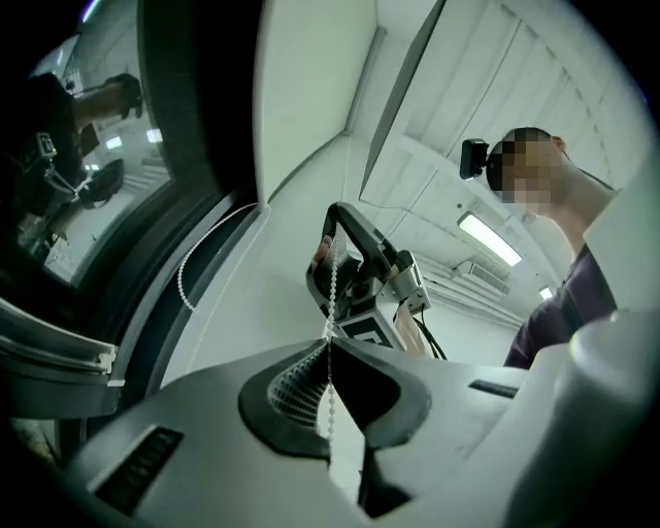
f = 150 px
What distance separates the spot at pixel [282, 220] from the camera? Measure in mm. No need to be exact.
Roughly 380 millimetres.
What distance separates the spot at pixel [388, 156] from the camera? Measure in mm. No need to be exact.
Roughly 1143 millimetres.
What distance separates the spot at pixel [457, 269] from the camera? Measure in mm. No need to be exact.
Roughly 2070 millimetres.
